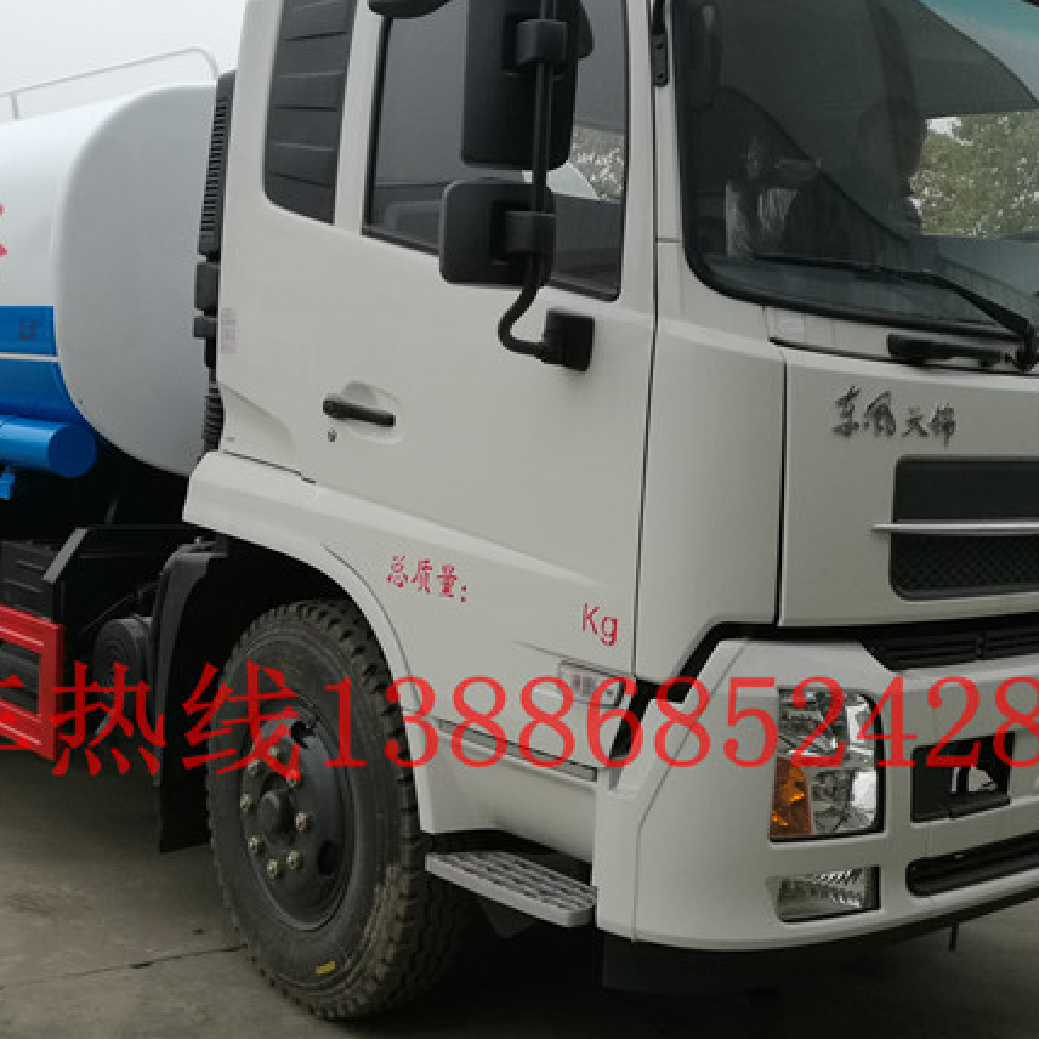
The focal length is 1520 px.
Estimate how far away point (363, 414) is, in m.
3.45
